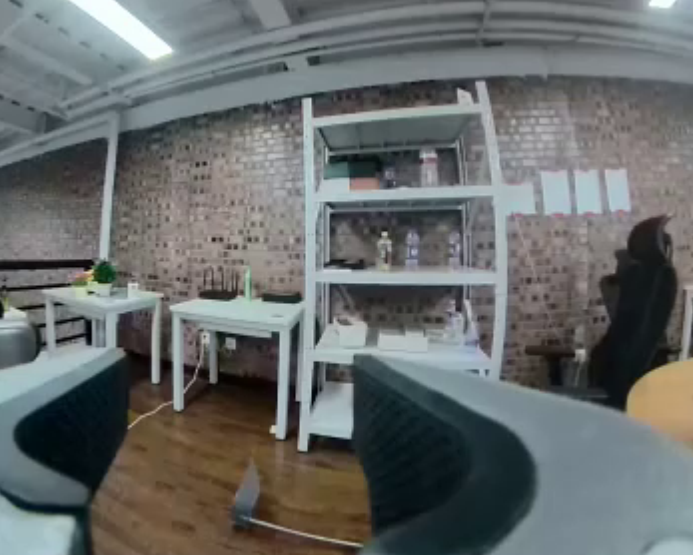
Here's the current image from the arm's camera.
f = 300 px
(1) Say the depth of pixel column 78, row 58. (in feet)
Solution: About 5.0 ft
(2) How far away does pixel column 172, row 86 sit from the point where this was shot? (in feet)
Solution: About 6.2 ft
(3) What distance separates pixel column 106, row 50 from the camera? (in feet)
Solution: About 5.3 ft
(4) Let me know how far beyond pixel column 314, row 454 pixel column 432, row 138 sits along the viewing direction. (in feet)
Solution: About 0.9 ft
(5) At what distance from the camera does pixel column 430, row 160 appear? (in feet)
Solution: About 5.6 ft
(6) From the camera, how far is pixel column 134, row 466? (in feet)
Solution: About 3.9 ft
